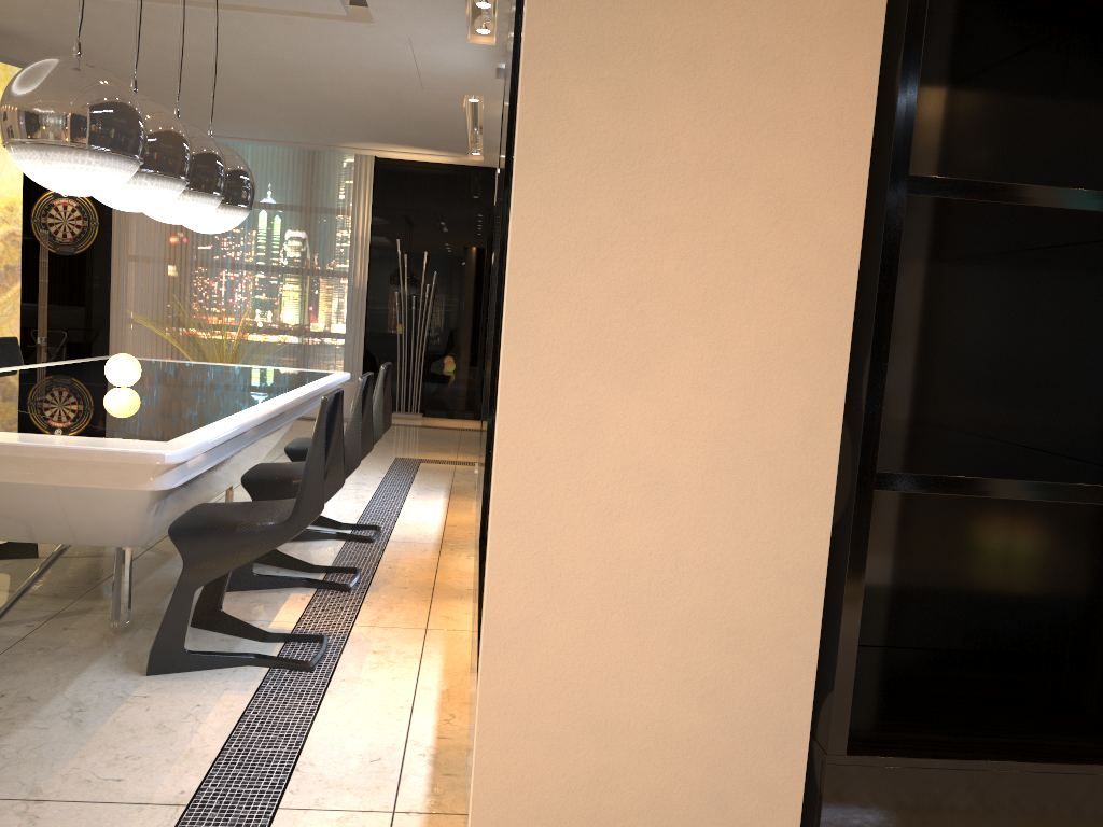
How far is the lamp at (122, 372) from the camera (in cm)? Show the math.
Opposite edges: (104, 370), (141, 370)
Real size ≈ 14.1 cm
Size in the image = 141 − 104 = 37 px
Focal length ≈ 960 px
Distance = focal length × real size / size in the image = 960 × 14.1 / 37 = 365.8 cm
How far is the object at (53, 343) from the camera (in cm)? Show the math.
Opposite edges: (31, 338), (67, 338)
Real size ≈ 35.1 cm
Size in the image = 67 − 31 = 36 px
Distance = focal length × real size / size in the image = 960 × 35.1 / 36 = 936.0 cm
